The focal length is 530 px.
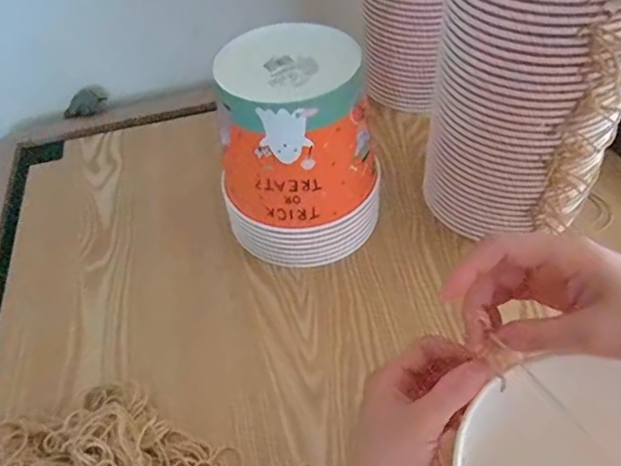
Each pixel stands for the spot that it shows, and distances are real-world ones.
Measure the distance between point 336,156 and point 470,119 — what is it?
0.134m

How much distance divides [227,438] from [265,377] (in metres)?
0.060

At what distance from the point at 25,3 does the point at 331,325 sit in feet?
2.455

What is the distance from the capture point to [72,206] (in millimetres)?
613

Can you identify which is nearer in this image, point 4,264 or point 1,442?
point 1,442

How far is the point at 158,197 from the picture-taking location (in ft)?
2.001

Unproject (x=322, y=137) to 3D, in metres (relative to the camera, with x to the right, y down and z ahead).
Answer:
(0.010, -0.079, 0.436)

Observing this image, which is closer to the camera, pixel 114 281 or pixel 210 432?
pixel 210 432

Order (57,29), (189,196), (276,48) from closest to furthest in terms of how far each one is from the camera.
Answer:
(276,48) < (189,196) < (57,29)

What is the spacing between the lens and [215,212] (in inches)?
22.98

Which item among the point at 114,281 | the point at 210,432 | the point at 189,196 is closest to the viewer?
the point at 210,432

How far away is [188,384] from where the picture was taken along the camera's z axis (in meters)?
0.451

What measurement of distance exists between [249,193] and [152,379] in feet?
0.610

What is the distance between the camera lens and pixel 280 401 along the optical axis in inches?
17.43

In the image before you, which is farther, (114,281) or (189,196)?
(189,196)

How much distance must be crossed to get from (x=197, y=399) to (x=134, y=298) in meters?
0.132

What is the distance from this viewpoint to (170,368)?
0.461 meters

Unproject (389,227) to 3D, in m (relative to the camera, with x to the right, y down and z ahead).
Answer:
(0.084, -0.006, 0.557)

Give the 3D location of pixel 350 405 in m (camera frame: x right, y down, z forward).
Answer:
(0.033, 0.144, 0.436)

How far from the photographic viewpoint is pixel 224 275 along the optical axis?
52.9 cm

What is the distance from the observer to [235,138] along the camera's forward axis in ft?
1.495

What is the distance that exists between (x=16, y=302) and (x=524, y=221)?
1.663ft

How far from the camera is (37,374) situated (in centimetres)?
45.6
